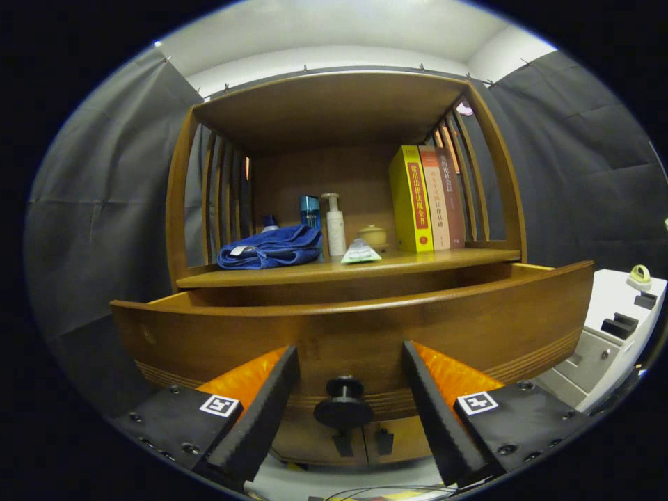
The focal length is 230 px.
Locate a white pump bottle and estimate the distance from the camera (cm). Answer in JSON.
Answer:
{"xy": [335, 226], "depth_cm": 59.2}

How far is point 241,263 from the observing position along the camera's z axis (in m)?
0.398

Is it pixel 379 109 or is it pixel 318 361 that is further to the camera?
pixel 379 109

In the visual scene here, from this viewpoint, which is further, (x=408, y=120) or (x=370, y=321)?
(x=408, y=120)

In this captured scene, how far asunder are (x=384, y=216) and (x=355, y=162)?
202 millimetres

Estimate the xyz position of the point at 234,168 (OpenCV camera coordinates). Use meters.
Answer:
(-0.274, -0.255, 0.543)

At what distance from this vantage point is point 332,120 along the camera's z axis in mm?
469

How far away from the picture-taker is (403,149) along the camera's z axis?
443mm

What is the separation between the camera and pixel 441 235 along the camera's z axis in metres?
0.442

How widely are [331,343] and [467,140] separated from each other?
0.483 m

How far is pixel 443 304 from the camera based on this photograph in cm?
14.1

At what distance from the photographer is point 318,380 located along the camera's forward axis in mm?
144

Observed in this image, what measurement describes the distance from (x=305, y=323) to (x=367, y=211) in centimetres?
52.5

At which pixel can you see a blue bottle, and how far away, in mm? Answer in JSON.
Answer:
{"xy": [309, 210], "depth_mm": 577}

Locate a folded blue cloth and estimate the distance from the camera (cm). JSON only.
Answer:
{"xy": [271, 247], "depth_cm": 39.3}

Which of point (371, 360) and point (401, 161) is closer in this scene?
point (371, 360)

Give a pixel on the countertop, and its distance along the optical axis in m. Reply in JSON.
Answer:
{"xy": [458, 259], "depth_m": 0.267}

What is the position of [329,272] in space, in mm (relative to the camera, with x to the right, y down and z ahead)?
(-6, 30, 276)

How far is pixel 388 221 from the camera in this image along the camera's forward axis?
62.1cm

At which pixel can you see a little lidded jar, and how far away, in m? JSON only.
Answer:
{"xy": [374, 236], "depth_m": 0.540}

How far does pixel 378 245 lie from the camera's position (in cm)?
54.6

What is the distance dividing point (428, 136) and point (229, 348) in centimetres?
70.1
